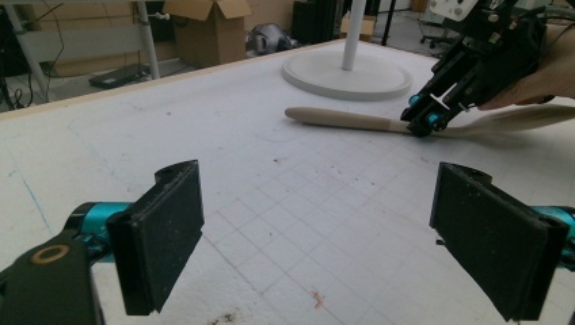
What depth would a depth sensor at the camera report for the utensil @ column 339, row 119? Use a full sentence. The camera sees the utensil @ column 339, row 119 at a depth of 32.9 centimeters.
What depth would a depth sensor at the camera report for point column 153, row 163? Use a full sentence. The camera sees point column 153, row 163 at a depth of 26.5 centimeters.
What depth would a depth sensor at the camera report for point column 202, row 239? Use a full sentence. The camera sees point column 202, row 239 at a depth of 19.8 centimeters.
What depth would a depth sensor at the camera report for point column 502, row 183? Use a full sentence. The camera sees point column 502, row 183 at a depth of 26.7 centimeters.
What depth would a depth sensor at the camera report for point column 130, row 44? Use a full sentence. The camera sees point column 130, row 44 at a depth of 177.6 centimeters.
What depth would a depth sensor at the camera report for point column 537, row 270? Use a full sentence. The camera sees point column 537, row 270 at a depth of 6.0 centimeters.
What's the range from the camera to point column 143, row 295? Use a full sentence. The picture puts point column 143, row 295 at a depth of 6.7 centimeters.
